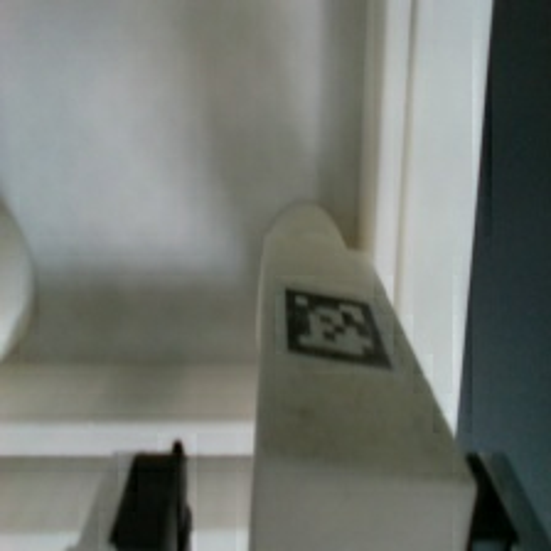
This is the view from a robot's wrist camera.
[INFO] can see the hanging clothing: no
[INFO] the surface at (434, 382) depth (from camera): 0.12 m
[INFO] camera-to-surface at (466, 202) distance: 0.11 m
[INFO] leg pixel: (338, 370)
